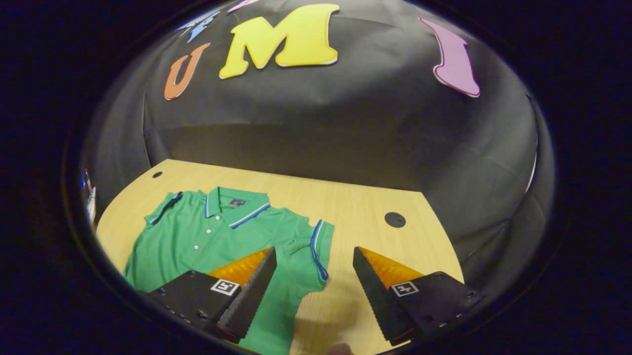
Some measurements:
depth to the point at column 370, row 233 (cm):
28.6
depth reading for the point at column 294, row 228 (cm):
29.0
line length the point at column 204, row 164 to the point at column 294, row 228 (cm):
48.0
